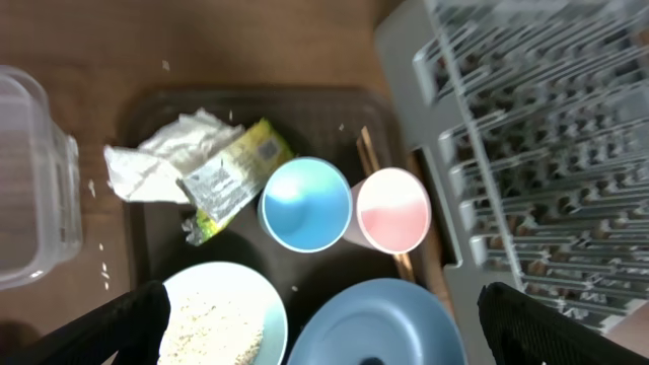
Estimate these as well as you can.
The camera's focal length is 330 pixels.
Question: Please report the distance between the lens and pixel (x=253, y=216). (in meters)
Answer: about 0.333 m

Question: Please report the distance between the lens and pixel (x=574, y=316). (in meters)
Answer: about 0.457 m

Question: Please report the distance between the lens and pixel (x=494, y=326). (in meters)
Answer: about 0.089 m

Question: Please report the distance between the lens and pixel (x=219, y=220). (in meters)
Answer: about 0.270 m

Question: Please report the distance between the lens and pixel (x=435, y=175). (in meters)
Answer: about 0.385 m

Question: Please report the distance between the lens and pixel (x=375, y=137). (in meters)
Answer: about 0.402 m

